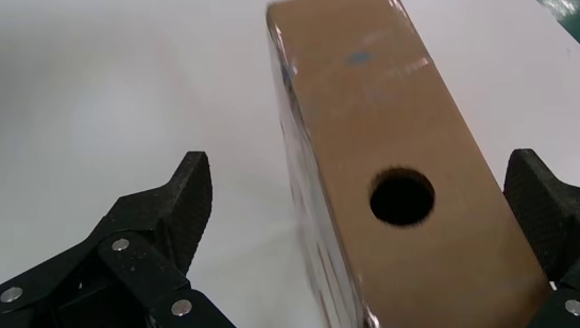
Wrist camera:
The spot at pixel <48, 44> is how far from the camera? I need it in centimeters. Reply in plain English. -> The spot at pixel <48, 44> sits 50.8 cm from the camera.
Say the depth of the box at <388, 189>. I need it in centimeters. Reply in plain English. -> The scene depth at the box at <388, 189> is 14.3 cm.
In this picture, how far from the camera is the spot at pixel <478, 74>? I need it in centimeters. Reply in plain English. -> The photo places the spot at pixel <478, 74> at a depth of 42.6 cm.
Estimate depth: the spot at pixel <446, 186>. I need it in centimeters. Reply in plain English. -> From the lens, the spot at pixel <446, 186> is about 13.5 cm away.
